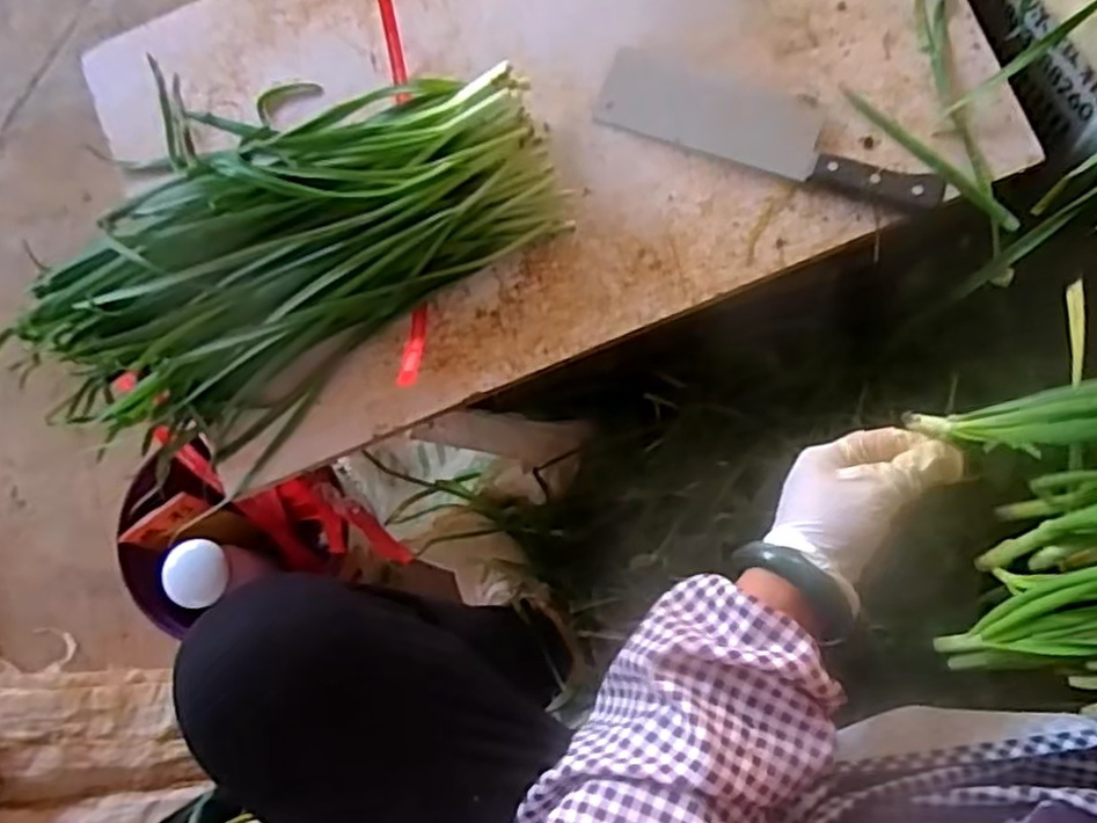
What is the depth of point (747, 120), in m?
0.600
